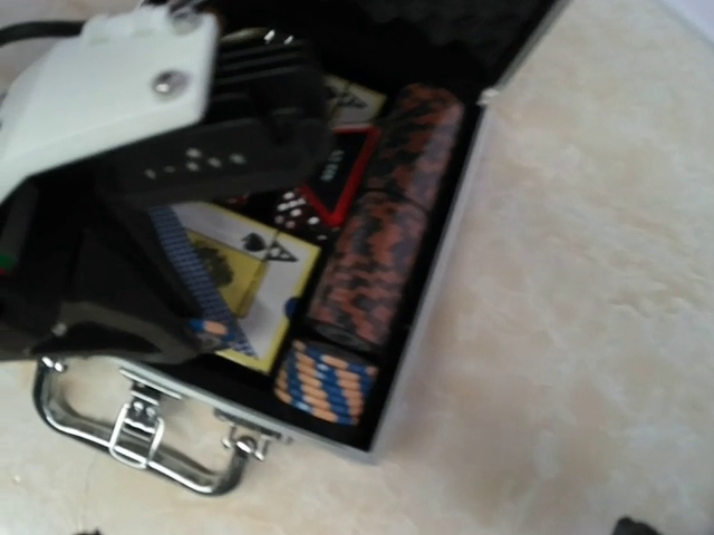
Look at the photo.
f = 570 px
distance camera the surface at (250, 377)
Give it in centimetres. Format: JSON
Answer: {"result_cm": 24.2}
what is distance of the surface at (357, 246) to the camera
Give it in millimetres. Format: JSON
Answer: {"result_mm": 255}
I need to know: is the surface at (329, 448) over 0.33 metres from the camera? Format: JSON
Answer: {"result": false}
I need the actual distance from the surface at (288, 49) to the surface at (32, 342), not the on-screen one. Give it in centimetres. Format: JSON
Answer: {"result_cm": 9.5}
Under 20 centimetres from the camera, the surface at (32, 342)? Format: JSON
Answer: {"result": true}
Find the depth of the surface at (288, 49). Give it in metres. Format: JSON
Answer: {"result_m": 0.123}
